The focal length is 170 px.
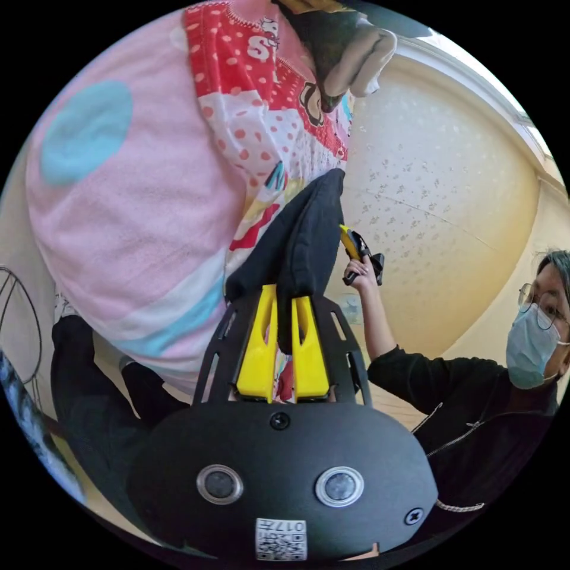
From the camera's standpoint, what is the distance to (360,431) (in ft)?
0.135

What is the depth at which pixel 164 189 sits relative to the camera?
0.088 meters

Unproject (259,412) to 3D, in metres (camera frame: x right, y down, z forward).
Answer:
(-0.010, 0.042, 0.048)

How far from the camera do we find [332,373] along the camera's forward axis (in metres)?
0.067

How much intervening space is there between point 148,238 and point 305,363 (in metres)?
0.133

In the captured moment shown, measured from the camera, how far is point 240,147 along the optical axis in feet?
0.386

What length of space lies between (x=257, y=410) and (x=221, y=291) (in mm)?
172

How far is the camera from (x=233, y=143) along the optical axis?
0.113m

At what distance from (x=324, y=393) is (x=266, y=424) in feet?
0.090

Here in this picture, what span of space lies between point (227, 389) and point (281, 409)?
0.025 m

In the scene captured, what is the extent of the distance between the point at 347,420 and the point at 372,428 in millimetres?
10

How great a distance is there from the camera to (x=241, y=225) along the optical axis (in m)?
0.162

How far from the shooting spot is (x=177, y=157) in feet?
0.278

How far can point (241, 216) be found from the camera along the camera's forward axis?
0.621ft

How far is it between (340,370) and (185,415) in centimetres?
6.6

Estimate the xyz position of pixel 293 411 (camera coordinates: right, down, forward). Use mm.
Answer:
(2, 42, 49)

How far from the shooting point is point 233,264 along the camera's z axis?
0.190 metres

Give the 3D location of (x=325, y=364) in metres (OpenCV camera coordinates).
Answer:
(0.017, 0.034, 0.071)
